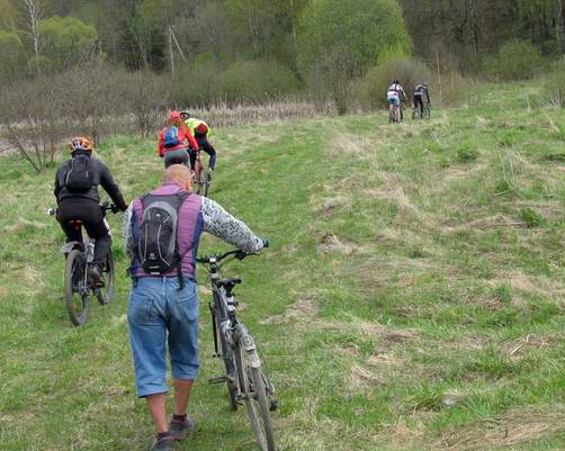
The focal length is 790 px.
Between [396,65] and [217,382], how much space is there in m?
33.6

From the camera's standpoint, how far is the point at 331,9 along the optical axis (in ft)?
151

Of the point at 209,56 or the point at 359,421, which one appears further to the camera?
the point at 209,56

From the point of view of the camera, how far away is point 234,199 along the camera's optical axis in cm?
1575

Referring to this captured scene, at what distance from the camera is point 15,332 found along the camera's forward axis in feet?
28.9

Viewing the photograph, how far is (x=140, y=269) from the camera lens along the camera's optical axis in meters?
5.13

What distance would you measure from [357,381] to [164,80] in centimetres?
4411

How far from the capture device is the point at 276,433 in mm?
5385

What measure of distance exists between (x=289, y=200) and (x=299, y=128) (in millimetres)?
14343

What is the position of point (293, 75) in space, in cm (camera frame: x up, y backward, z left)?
(1010, -5332, -72)

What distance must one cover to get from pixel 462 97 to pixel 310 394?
117ft

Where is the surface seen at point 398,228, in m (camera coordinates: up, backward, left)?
(-0.05, -11.45, -1.69)

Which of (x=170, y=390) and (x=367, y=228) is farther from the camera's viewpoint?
(x=367, y=228)

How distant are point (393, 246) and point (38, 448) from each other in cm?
621

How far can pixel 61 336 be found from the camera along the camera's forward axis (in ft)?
27.9

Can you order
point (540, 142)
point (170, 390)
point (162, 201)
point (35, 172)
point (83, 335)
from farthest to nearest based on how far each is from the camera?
1. point (35, 172)
2. point (540, 142)
3. point (83, 335)
4. point (170, 390)
5. point (162, 201)

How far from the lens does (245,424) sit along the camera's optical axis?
226 inches

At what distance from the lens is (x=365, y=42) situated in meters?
44.5

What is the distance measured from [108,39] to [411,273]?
63.5m

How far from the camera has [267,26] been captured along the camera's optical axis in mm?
63084

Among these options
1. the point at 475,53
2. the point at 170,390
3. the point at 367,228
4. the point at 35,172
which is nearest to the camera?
the point at 170,390

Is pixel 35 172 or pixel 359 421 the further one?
pixel 35 172

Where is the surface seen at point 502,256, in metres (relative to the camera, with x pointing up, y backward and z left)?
(-0.39, -9.84, -2.74)
